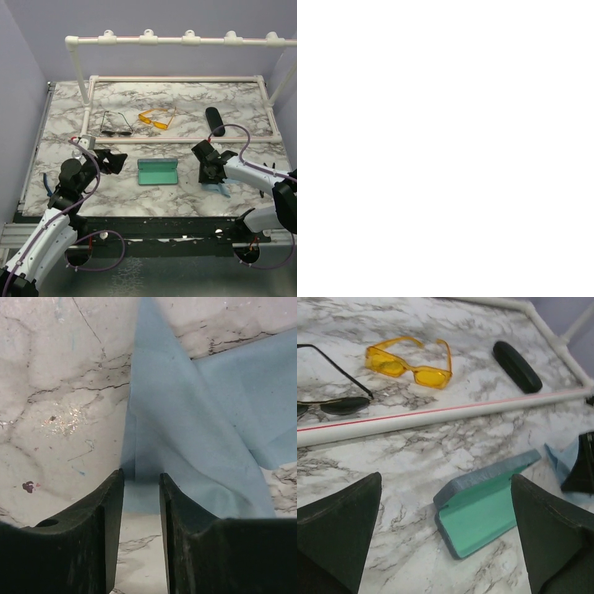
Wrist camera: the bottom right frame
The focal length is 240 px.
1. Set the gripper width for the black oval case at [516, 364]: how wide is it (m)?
0.053
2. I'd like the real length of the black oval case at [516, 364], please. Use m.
0.157
